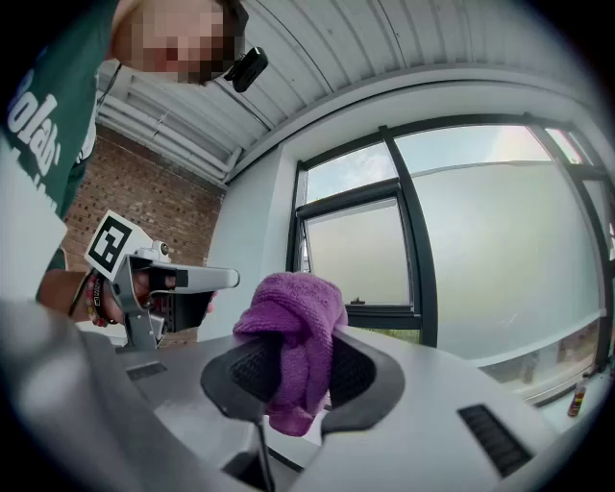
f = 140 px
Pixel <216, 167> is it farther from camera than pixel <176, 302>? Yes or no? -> yes
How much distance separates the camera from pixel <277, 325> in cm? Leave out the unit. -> 7.8
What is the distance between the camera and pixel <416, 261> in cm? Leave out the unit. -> 64.6
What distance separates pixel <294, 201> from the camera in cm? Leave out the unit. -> 123.4
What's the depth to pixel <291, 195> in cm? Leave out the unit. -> 124.3
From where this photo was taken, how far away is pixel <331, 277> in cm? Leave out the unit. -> 112.7
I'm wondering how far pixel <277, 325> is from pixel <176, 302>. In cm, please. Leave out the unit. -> 15.4
